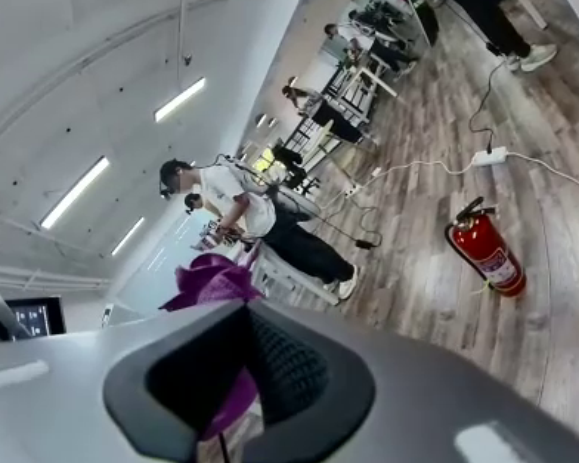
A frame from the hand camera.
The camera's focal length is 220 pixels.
- What's the z-distance of the point at [226, 185] from the camera? Reply in plain English.
- Roughly 1.14m from the viewpoint.
- Which of the point at [423, 280] and the point at [123, 206] is the camera farther from? Reply in plain English.
- The point at [123, 206], I'd say.
- Find out if the point at [144, 195] is farther than 9m from the camera
True or false?
- false
- In three-dimensional space, how far apart are the point at [423, 280] and the point at [263, 77]? Reply in plain English.
- I'd say 4.53m.
- Distance of the point at [263, 77] from the lens? Reply in plain English.
- Depth: 3.89m.
